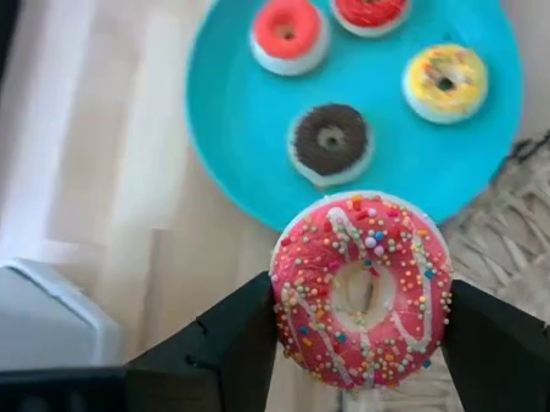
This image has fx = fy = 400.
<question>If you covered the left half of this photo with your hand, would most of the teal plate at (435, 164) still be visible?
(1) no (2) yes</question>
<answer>(2) yes</answer>
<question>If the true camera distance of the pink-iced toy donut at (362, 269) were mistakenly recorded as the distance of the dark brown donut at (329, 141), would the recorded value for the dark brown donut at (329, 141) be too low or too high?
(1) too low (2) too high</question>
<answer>(1) too low</answer>
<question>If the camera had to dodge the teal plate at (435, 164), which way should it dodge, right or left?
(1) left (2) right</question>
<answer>(1) left</answer>
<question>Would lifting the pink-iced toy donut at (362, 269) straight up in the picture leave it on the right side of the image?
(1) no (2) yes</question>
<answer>(2) yes</answer>
